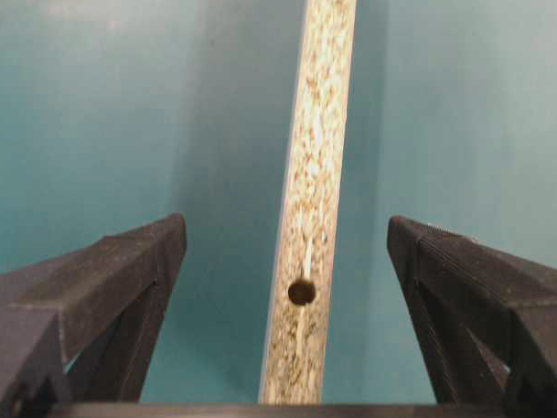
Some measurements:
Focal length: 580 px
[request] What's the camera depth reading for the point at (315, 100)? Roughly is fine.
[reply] Seen from the camera, the point at (315, 100) lies at a depth of 18 cm.
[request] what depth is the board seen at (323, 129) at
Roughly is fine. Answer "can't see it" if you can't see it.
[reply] The camera sees the board seen at (323, 129) at a depth of 18 cm.
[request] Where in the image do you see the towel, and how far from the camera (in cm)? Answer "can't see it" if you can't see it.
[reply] can't see it
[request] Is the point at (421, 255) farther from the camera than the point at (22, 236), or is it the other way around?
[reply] Out of the point at (421, 255) and the point at (22, 236), the one further from the camera is the point at (22, 236).
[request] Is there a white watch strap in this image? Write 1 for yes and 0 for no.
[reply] 0
